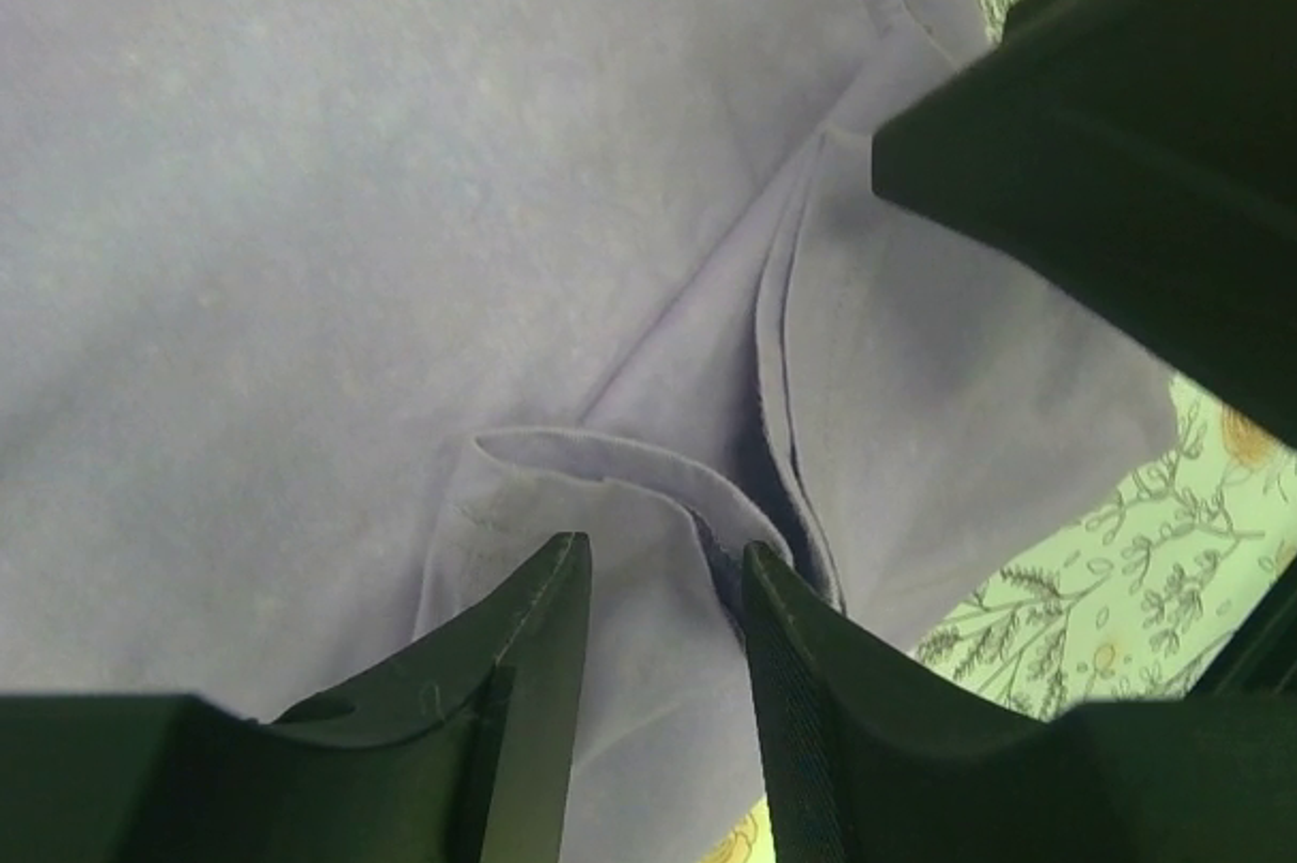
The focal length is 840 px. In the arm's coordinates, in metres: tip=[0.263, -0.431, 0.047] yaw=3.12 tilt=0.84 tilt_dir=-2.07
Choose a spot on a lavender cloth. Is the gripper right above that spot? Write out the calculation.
Lavender cloth: at (424, 253)
Going straight down, the gripper lands at: (624, 536)
Offset right in the image ≈ -0.034 m
Offset up in the image ≈ 0.052 m
Image right, in the arm's axes = (cos(yaw), sin(yaw)) = (cos(3.12), sin(3.12)) = (-1.000, 0.022)
Image up, in the arm's axes = (-sin(yaw), cos(yaw)) = (-0.022, -1.000)
Move = offset right × image right + offset up × image up = -0.034 × (-1.000, 0.022) + 0.052 × (-0.022, -1.000) = (0.033, -0.053) m
Target = tip + move = (0.263, -0.431) + (0.033, -0.053) = (0.296, -0.484) m
Length of the move = √(0.033² + (-0.053)²) = 0.062 m
Lined up (within 0.02 m)? 0.062 ≥ 0.02, so no
